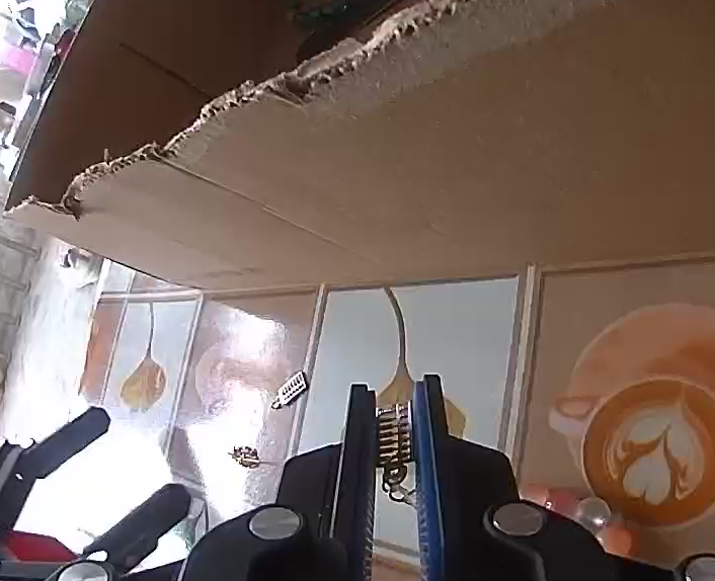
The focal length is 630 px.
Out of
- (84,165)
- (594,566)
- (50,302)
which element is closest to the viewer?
(594,566)

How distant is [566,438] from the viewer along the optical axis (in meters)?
0.164

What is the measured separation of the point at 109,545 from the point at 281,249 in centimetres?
13.7

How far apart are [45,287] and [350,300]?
220.4 centimetres

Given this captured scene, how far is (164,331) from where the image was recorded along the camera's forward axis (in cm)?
34.5

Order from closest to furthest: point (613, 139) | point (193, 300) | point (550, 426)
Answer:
point (613, 139) < point (550, 426) < point (193, 300)

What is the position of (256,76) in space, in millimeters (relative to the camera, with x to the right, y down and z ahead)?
(-63, -130, 361)

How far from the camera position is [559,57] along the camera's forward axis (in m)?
0.088

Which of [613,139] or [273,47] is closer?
[613,139]

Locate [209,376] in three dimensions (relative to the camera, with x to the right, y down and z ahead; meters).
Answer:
(-0.073, 0.042, 0.297)

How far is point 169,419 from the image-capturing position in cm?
31.2

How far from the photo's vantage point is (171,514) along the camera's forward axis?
0.771ft

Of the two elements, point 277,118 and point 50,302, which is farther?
point 50,302

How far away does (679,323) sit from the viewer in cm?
15.1

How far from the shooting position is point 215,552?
7.8 cm

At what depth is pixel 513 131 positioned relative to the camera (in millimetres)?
113

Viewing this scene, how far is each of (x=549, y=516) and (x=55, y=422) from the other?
189.8 centimetres

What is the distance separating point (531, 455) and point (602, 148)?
0.095m

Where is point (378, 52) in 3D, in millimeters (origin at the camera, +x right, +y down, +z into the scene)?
(3, -39, 96)

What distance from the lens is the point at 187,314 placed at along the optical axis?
0.329 m

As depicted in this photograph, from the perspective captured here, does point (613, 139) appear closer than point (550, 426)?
Yes

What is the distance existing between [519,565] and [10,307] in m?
2.647
